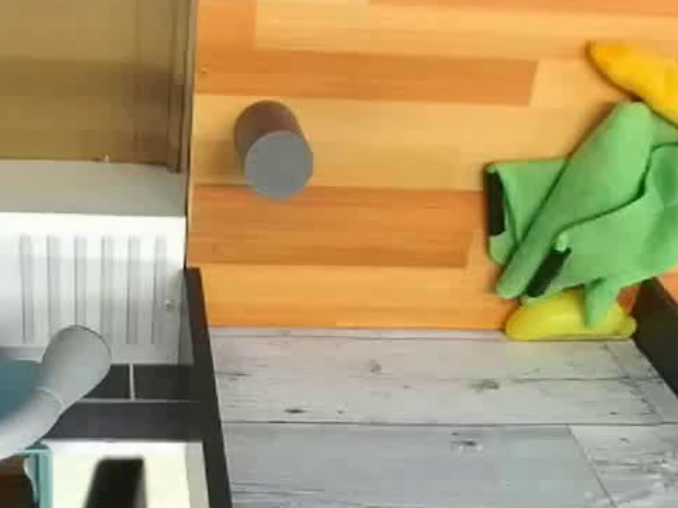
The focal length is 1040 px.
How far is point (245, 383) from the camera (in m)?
0.688
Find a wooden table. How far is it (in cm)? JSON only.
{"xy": [399, 223], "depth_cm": 71.7}
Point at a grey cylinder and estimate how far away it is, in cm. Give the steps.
Position in the image: (278, 162)
Endpoints: (237, 166), (305, 137)
Span in pixels = √((305 - 237)² + (166 - 137)²) = 74 px
Physical span ≈ 4.3 cm
Distance from the camera = focal length × physical span / span in pixels = 1040 × 4.3 / 74 = 60.4 cm
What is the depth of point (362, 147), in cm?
68.6
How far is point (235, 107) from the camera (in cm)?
66.5
